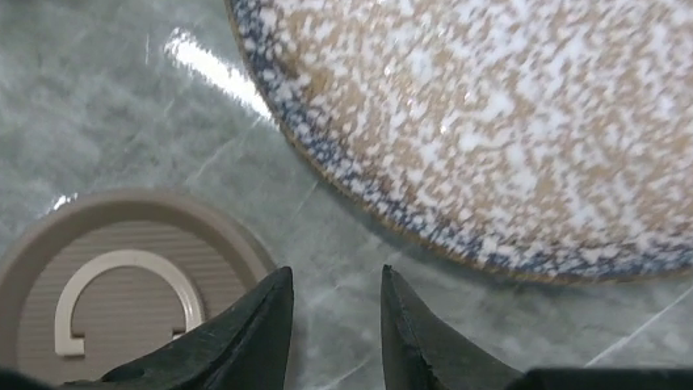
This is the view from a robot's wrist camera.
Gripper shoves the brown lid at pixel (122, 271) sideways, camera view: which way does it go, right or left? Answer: Left
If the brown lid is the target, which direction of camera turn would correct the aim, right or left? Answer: Left
